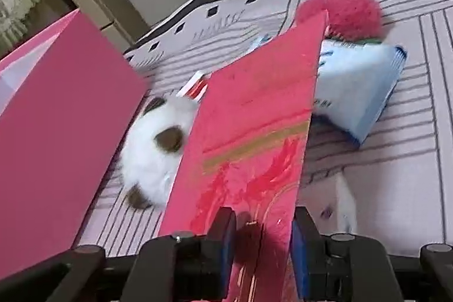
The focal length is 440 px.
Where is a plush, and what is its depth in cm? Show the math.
Position in the image: (156, 140)
Opposite edges: (134, 207), (170, 96)
Size in pixels = √((170 - 134)² + (207 - 96)²) = 117 px
Actual size ≈ 7.3 cm
Distance from the camera = focal length × actual size / size in pixels = 440 × 7.3 / 117 = 27.5 cm
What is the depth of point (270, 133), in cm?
16.6
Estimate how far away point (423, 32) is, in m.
0.298
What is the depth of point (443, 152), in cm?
21.9
